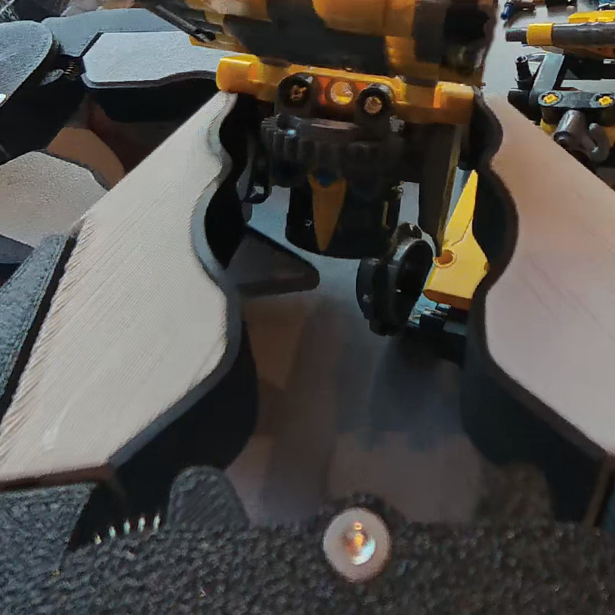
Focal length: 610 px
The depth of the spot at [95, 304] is 84 mm.
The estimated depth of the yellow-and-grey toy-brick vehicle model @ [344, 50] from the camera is 100 mm.
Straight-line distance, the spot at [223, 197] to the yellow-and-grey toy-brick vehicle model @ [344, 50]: 33 mm.
